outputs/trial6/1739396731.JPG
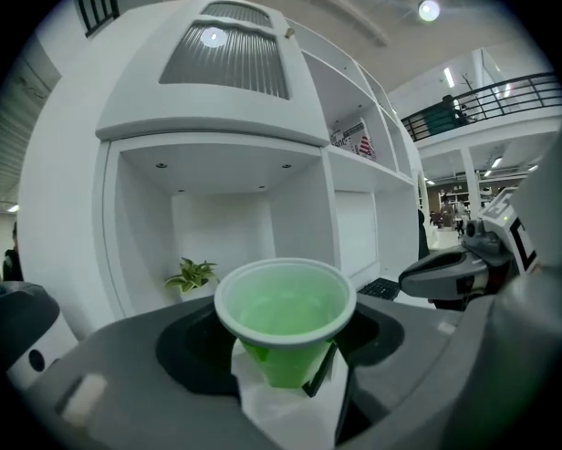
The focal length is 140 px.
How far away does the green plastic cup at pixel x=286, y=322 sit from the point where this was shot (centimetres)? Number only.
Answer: 10
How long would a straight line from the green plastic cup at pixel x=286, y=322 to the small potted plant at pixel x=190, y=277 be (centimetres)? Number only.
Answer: 18
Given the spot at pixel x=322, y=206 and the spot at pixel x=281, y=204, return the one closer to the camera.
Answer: spot at pixel x=322, y=206
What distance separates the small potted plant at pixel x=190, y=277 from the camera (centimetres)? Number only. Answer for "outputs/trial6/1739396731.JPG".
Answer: 20
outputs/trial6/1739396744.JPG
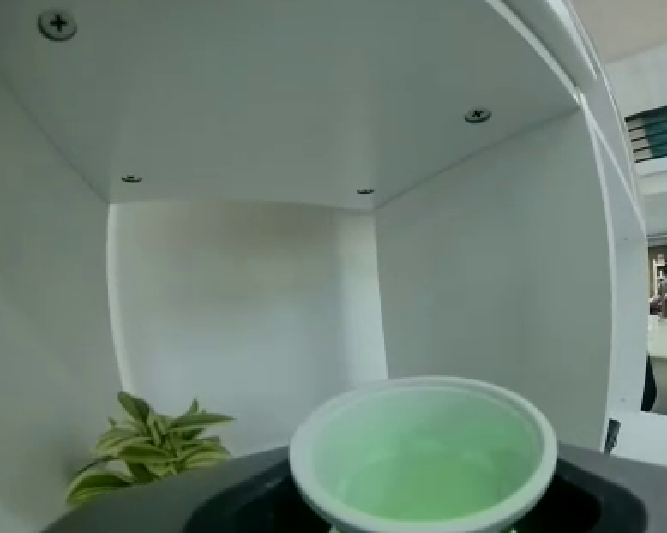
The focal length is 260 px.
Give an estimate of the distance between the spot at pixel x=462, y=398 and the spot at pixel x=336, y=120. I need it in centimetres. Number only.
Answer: 15
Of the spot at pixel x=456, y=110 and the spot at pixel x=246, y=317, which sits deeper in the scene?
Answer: spot at pixel x=246, y=317
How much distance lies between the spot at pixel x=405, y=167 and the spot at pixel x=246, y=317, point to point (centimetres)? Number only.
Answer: 22
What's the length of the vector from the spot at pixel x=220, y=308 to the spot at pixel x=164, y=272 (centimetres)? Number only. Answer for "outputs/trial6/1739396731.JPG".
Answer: 19
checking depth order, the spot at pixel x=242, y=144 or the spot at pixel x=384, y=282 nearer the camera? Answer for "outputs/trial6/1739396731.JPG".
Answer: spot at pixel x=242, y=144
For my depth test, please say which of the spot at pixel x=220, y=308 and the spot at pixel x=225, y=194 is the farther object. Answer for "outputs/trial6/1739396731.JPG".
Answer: spot at pixel x=225, y=194
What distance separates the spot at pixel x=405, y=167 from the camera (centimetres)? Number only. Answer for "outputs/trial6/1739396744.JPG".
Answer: 18
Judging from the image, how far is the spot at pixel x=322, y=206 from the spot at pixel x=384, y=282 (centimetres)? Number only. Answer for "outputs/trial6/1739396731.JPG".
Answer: 67
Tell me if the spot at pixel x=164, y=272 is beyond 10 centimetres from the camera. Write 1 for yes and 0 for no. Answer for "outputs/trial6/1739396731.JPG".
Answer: 1
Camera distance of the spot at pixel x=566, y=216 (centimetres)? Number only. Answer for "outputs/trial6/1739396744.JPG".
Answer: 10
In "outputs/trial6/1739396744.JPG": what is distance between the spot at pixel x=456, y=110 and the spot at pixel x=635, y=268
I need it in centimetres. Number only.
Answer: 74
